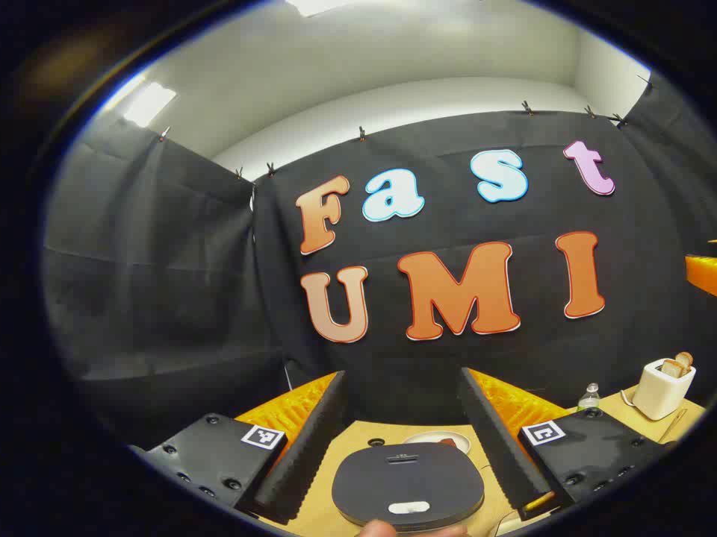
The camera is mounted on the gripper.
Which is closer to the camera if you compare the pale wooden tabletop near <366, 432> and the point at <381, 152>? the pale wooden tabletop near <366, 432>
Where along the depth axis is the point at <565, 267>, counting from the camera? 0.511m
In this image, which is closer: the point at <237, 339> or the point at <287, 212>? the point at <237, 339>
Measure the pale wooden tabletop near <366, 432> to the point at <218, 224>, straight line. 1.136m
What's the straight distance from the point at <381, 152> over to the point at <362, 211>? 0.323m
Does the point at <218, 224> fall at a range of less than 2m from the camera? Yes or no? yes
